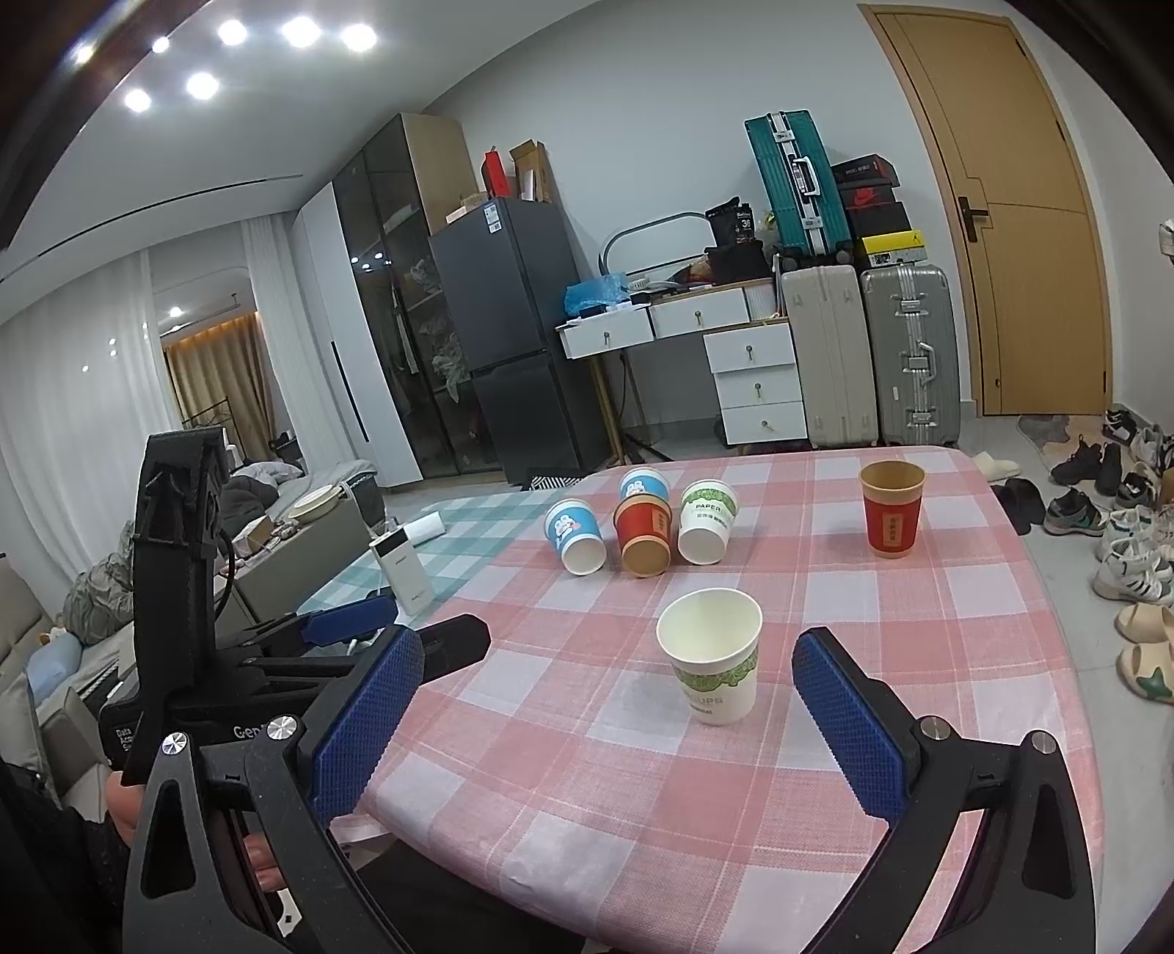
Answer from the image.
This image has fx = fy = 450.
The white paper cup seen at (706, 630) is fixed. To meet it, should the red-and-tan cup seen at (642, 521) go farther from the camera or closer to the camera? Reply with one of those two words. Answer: closer
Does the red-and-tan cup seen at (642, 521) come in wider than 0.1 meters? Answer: nope
